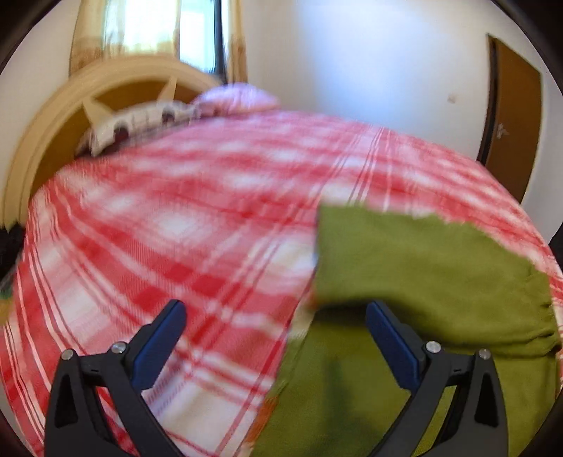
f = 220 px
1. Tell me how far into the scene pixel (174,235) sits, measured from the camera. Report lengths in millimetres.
about 241 millimetres
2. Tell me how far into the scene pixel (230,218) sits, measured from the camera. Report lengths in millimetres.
about 271 millimetres
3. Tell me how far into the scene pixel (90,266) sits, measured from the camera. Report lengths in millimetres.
about 185 millimetres
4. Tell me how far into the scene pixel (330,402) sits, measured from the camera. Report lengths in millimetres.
about 101 millimetres
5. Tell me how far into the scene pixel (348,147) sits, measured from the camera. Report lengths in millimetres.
about 549 millimetres
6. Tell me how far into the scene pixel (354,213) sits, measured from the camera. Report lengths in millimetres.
about 254 millimetres
